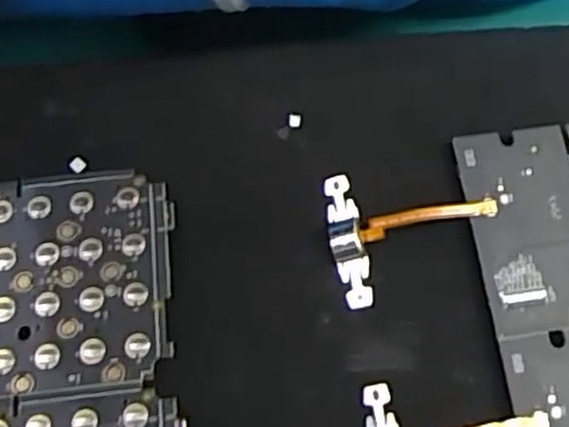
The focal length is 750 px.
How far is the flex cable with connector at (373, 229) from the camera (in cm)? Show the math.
Edges: (324, 208), (498, 208)
Actual size ≈ 4.6 cm
Size in the image = 498 − 324 = 174 px
Depth = focal length × actual size ÷ size in the image = 750 × 4.6 ÷ 174 = 19.8 cm
